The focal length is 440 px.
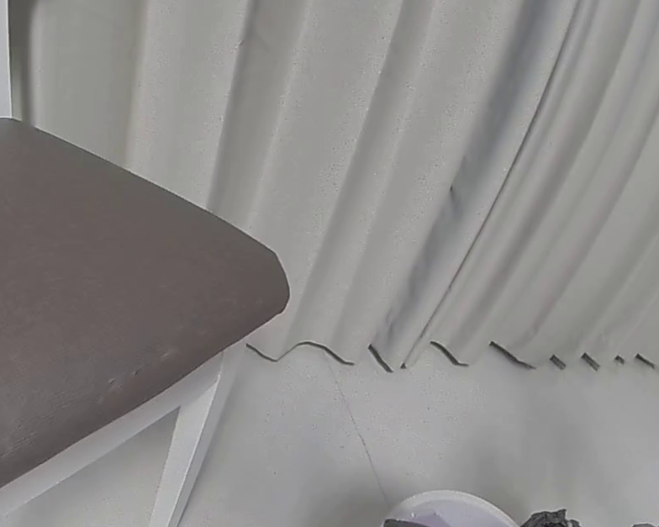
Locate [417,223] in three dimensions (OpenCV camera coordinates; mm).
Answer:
(149, -67, 768)

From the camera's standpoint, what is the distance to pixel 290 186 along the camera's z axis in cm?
70.6

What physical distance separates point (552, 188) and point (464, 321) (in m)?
0.345

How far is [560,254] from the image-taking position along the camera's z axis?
3.372 feet

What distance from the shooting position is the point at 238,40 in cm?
49.7

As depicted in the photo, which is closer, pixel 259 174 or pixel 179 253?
pixel 179 253

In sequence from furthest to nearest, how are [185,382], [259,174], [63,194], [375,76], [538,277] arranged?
[538,277], [259,174], [375,76], [63,194], [185,382]

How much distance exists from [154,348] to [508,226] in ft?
2.911

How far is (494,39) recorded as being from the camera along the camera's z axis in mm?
627

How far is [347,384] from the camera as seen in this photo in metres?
0.876

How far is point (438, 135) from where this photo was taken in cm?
70.6

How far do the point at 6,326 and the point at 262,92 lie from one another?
545 mm

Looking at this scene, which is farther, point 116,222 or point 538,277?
point 538,277

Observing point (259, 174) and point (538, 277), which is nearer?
point (259, 174)

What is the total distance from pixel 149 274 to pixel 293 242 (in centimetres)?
53.1

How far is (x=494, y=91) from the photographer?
2.360ft

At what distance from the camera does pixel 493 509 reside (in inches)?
17.26

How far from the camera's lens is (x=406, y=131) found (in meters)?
0.723

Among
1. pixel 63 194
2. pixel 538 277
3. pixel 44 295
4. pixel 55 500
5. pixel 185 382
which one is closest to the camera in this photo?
pixel 44 295

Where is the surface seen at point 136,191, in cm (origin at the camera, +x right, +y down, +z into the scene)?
(-12.8, -5.3, 27.7)

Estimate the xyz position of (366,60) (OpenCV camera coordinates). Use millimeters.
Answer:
(62, -273, 590)

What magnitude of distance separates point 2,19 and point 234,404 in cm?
65.8

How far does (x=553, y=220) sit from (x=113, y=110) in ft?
2.760
